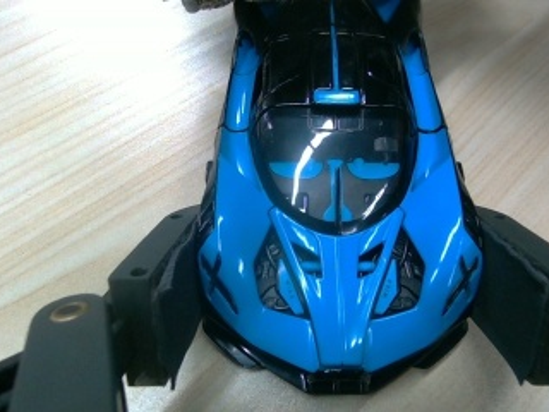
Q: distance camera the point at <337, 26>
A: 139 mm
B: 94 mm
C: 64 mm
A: B: 94 mm
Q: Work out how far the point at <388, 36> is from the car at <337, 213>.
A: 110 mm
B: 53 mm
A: B: 53 mm
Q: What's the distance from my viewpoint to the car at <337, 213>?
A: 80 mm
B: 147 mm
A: A: 80 mm
